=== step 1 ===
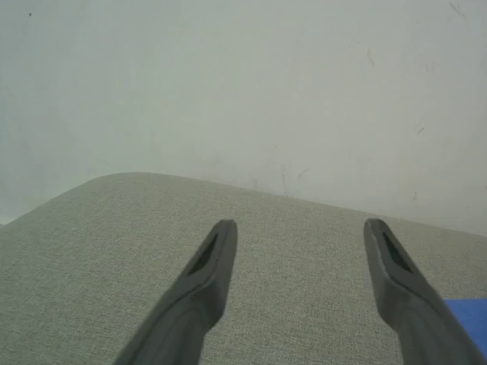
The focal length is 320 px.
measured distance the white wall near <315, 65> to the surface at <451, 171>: 0.320 m
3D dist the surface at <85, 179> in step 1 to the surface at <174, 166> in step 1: 0.234 m
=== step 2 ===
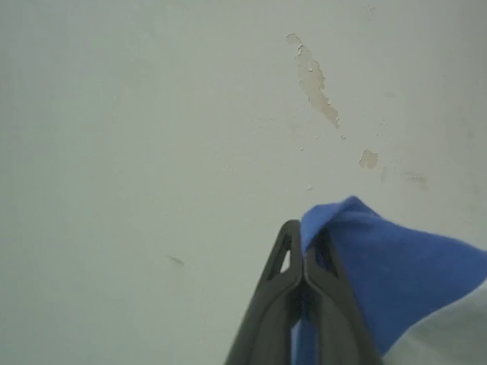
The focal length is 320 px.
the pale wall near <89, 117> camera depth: 0.273 m
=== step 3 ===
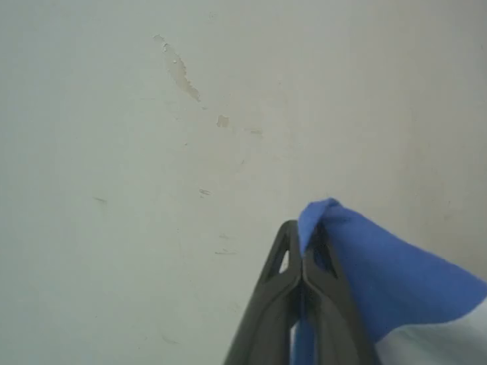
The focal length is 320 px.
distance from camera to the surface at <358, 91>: 0.494 m
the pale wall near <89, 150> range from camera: 0.420 m
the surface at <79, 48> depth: 0.401 m
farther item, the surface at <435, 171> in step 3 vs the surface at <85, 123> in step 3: the surface at <435, 171> in step 3
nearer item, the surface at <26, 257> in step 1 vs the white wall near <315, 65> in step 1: the surface at <26, 257> in step 1
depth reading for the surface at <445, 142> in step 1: 0.533 m
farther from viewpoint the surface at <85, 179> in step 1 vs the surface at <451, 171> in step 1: the surface at <85, 179> in step 1
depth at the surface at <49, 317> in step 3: 0.437 m
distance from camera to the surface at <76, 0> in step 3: 0.395 m
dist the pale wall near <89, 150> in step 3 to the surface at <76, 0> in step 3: 0.160 m
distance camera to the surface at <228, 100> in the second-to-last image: 0.264 m
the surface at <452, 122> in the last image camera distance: 0.553 m
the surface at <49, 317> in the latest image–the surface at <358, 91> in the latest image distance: 0.519 m
